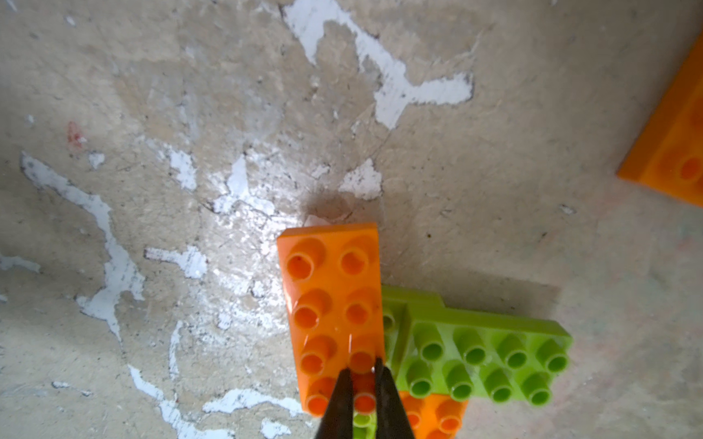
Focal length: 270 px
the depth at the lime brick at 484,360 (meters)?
The depth is 0.091 m.
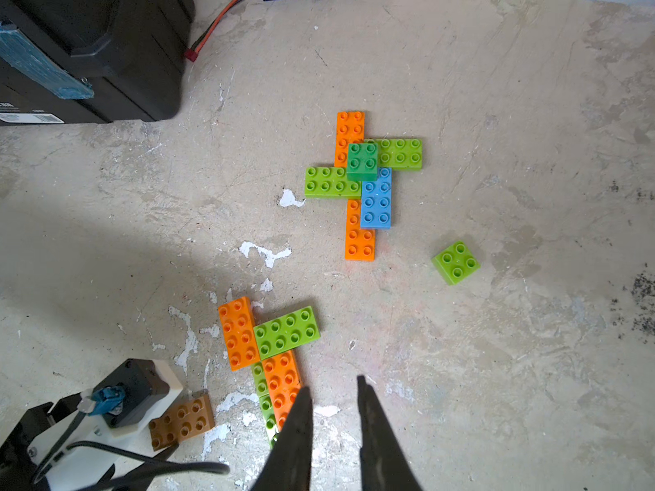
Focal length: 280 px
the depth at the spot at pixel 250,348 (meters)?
The depth is 0.282 m.
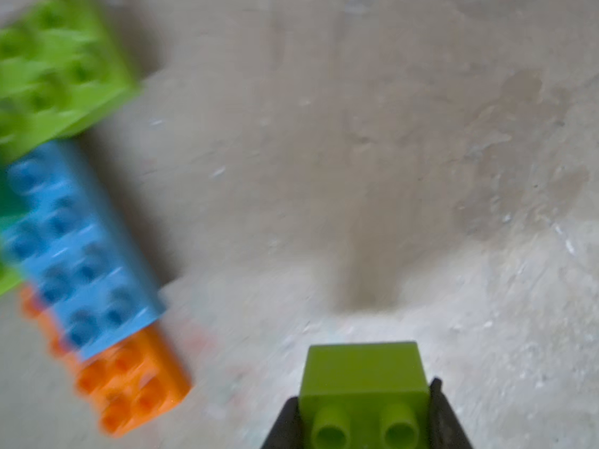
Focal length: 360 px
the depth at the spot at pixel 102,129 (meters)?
The depth is 0.146 m.
